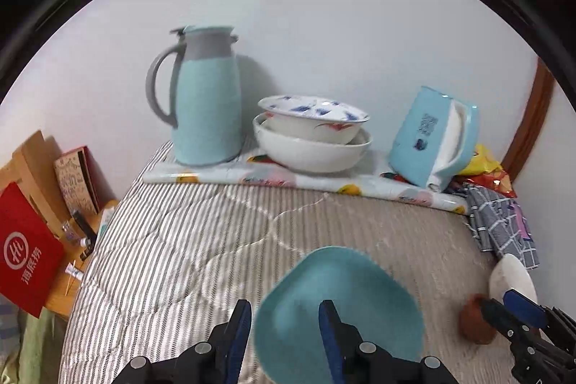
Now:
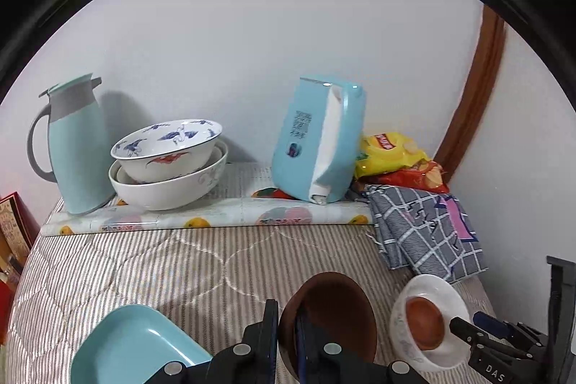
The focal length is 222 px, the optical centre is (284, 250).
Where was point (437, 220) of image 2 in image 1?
[508, 219]
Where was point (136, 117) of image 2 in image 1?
[265, 85]
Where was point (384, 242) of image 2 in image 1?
[477, 229]
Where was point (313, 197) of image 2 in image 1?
[429, 185]
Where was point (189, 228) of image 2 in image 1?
[340, 193]
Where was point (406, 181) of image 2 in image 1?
[486, 183]
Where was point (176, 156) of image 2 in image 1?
[345, 126]
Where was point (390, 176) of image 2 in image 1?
[474, 178]
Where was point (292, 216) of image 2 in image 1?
[420, 197]
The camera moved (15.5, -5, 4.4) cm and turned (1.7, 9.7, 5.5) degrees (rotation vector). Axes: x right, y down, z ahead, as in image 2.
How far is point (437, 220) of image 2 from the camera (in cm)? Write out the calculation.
Match in image 1: (508, 219)
Lens distortion: too large to triangulate
Depth ≈ 33.4 cm
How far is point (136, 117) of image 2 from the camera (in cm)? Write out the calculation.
Match in image 1: (265, 85)
Lens distortion: too large to triangulate
Depth ≈ 29.6 cm
